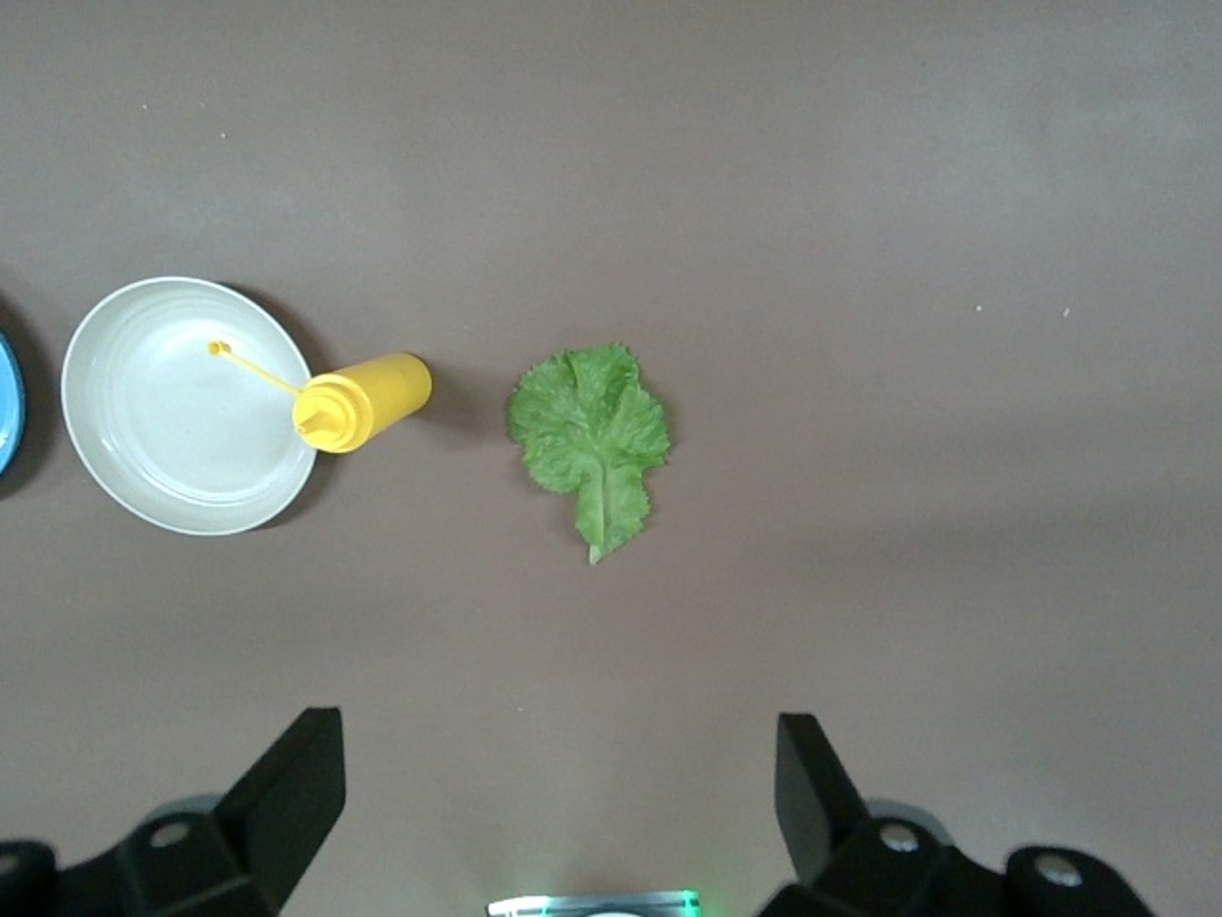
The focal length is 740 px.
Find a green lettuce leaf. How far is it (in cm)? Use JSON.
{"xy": [587, 425], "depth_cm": 56.1}
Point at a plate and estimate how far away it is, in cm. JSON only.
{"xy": [180, 434], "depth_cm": 58.2}
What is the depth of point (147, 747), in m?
0.655
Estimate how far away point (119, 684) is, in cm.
64.2
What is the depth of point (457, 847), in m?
0.669
